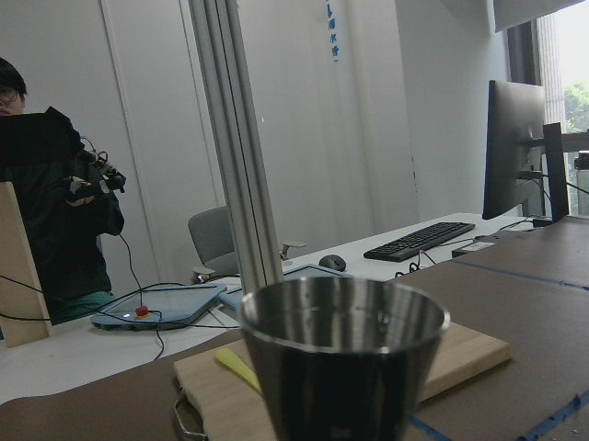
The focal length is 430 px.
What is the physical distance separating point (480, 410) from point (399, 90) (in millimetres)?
2242

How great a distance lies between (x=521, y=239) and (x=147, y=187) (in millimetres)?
1992

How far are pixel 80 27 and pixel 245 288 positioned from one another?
2.162 m

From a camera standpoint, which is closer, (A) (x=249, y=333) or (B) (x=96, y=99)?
(A) (x=249, y=333)

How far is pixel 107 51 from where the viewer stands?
7.400ft

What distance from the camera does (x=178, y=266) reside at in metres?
2.513

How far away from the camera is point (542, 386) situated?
416 mm

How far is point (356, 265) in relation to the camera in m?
1.276

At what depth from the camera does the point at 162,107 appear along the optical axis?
241.2 cm

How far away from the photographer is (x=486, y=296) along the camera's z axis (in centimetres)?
65.3

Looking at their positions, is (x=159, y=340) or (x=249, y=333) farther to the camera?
(x=159, y=340)

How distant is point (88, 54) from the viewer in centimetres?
221.6

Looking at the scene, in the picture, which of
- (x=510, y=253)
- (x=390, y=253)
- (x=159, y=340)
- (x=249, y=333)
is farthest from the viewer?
(x=390, y=253)

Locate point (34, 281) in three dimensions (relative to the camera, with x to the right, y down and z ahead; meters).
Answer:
(-0.648, 0.146, 1.062)

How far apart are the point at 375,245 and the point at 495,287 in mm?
799

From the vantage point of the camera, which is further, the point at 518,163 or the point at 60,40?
the point at 60,40

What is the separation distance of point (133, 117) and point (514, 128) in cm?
195.1

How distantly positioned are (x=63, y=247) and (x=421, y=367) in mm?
1390

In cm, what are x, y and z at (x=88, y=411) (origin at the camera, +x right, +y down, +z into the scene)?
(-23.9, 21.8, 49.4)

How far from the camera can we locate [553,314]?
560 millimetres

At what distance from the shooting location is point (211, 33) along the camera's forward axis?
58.3cm

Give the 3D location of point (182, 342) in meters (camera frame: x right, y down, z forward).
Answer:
(-0.238, 0.254, 0.908)

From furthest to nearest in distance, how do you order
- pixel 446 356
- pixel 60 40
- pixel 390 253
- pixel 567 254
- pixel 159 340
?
1. pixel 60 40
2. pixel 390 253
3. pixel 159 340
4. pixel 567 254
5. pixel 446 356
